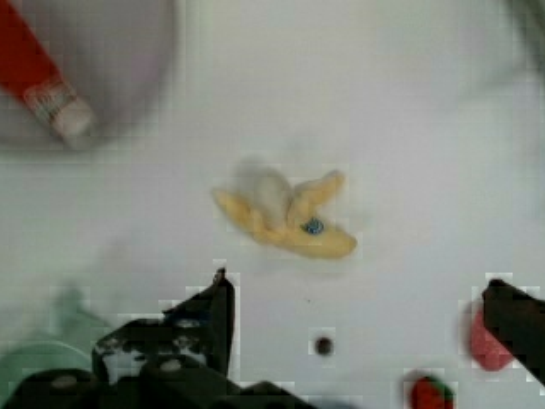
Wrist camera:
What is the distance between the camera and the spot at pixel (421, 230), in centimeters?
48.4 cm
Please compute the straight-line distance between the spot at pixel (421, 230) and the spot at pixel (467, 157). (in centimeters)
8.0 cm
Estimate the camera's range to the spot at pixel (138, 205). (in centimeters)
44.6 cm
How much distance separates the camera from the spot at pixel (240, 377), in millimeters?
467 mm
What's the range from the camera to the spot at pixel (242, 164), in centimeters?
45.7 cm
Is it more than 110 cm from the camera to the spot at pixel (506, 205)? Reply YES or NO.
NO
